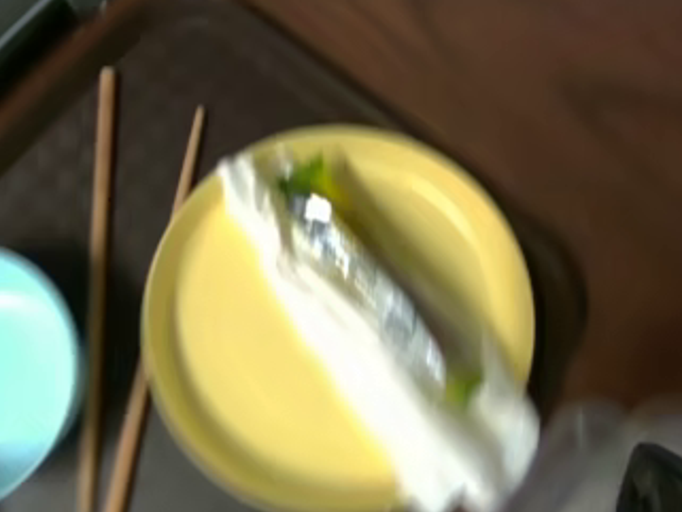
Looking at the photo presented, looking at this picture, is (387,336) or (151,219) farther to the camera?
(151,219)

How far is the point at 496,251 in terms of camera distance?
0.352 meters

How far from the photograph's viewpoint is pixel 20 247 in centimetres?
36.2

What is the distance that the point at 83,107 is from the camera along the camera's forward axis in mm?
382

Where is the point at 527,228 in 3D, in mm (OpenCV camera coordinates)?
(97, -15, 373)

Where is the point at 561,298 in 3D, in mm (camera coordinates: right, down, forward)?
(111, 22, 364)

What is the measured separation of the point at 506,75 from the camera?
395 millimetres

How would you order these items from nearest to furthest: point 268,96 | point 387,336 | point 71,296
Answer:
point 387,336 < point 71,296 < point 268,96

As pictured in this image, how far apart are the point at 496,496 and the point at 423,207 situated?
0.474 ft

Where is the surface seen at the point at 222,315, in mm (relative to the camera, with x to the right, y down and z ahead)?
(-62, 31, 353)

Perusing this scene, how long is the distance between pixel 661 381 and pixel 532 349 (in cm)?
7.0

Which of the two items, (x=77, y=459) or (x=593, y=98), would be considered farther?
(x=593, y=98)

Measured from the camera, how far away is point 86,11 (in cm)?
39.3

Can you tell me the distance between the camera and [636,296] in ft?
1.201

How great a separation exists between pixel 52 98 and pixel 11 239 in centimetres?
8.5

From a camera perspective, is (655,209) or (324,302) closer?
(324,302)

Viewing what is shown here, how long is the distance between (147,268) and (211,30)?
0.146m

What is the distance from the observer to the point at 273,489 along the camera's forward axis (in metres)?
0.326

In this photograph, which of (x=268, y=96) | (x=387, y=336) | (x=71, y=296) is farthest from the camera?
(x=268, y=96)

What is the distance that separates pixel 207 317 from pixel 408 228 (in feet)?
0.376

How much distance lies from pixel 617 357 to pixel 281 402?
0.552 ft

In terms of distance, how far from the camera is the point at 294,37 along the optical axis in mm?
398

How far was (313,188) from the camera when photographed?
0.344 m
